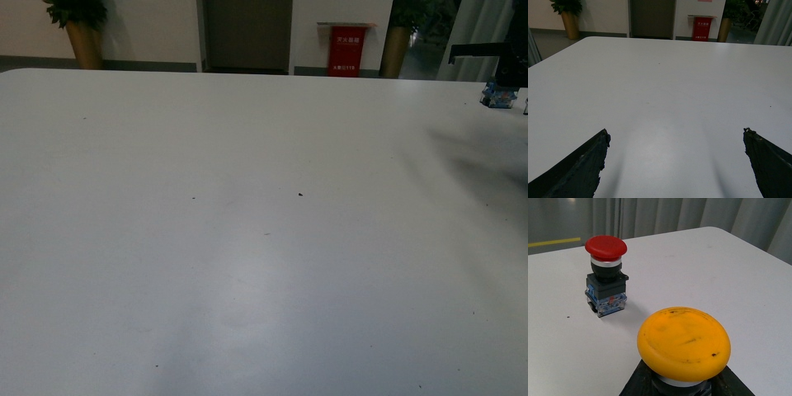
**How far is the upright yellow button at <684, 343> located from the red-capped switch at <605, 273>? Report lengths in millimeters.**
~160 mm.

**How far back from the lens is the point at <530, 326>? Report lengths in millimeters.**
~222 mm.

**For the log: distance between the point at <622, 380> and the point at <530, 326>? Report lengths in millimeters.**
~110 mm.

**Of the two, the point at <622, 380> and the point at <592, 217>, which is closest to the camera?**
The point at <622, 380>.

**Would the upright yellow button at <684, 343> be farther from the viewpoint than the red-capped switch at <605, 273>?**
No.

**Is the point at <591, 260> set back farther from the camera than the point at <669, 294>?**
No.

